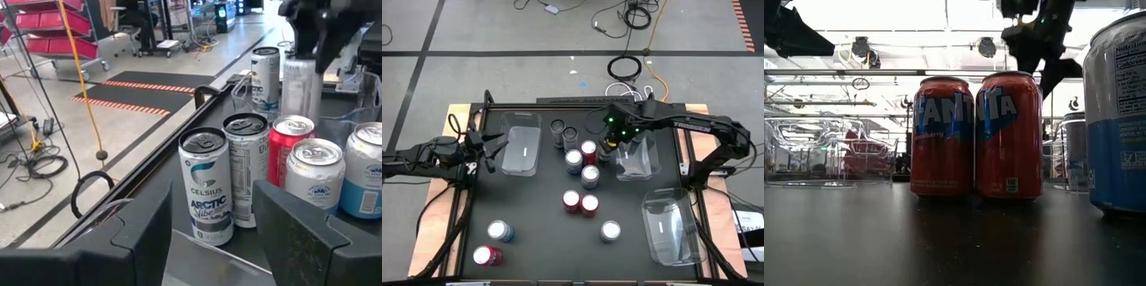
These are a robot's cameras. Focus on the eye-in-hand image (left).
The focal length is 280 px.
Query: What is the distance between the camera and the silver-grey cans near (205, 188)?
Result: About 31.6cm.
